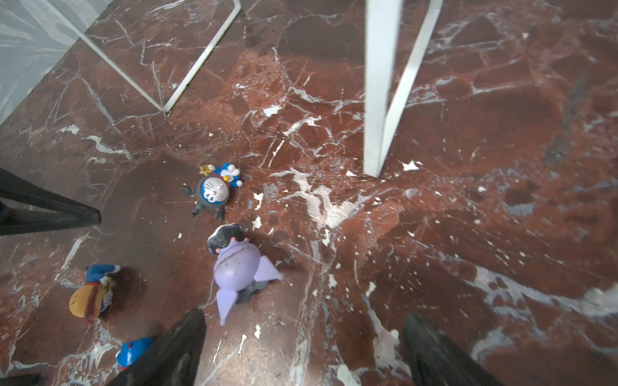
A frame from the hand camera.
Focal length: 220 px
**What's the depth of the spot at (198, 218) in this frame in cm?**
22.0 cm.

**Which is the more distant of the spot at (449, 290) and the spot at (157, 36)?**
The spot at (157, 36).

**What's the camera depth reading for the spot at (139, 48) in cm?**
38.8 cm.

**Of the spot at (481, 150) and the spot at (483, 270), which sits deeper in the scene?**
The spot at (481, 150).

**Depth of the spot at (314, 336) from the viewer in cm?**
15.7 cm.

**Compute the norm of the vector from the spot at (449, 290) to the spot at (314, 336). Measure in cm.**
9.8 cm.

